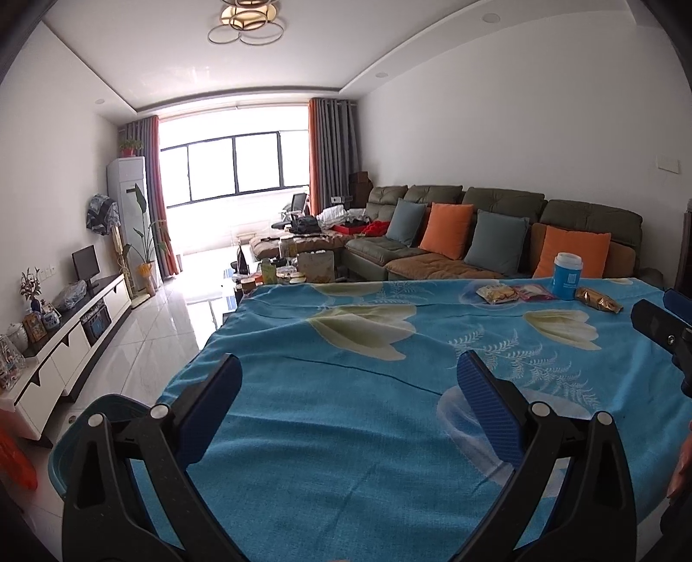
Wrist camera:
Operator: For this image, determine the depth of the spot at pixel (196, 119). Round it.
Robot: 10 ft
Operator: So is the spot at pixel (322, 142) further from the camera than 7 ft, would you say?
Robot: yes
Operator: Measure the straight-line distance from the spot at pixel (196, 119) to the spot at pixel (322, 142). Round it.
Robot: 7 ft
Operator: Would you say the spot at pixel (508, 86) or the spot at pixel (475, 183) is farther from the camera?
Robot: the spot at pixel (475, 183)
